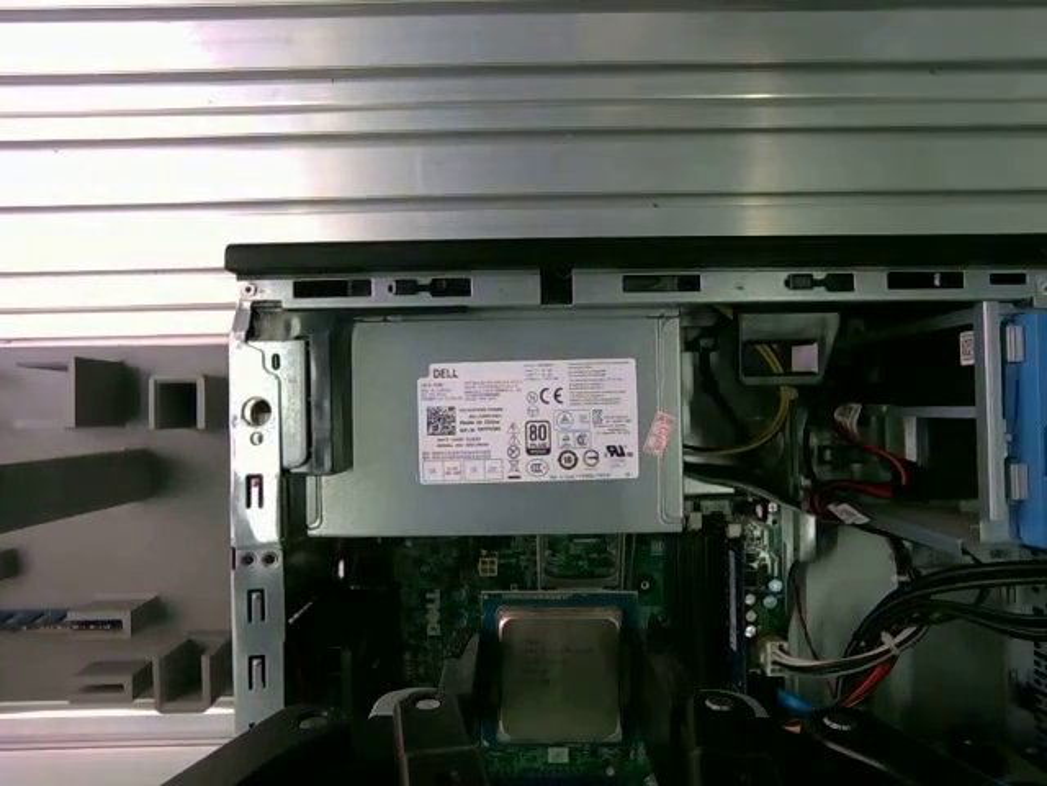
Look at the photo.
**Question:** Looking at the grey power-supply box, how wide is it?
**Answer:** 7.8cm

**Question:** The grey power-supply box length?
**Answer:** 11.6cm

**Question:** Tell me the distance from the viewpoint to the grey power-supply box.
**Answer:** 23.0cm

